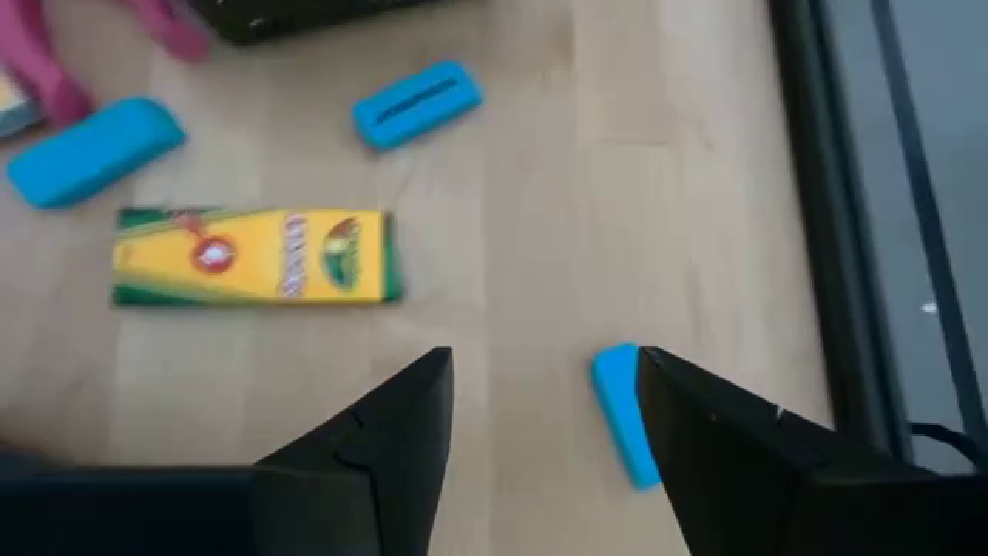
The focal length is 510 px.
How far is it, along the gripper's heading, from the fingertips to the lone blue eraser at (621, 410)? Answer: 8.1 centimetres
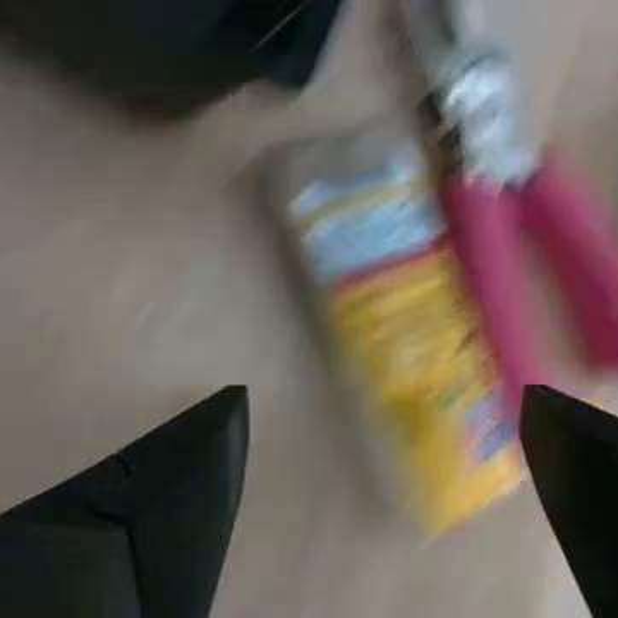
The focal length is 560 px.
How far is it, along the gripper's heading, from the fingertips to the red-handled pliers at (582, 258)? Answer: 6.4 centimetres
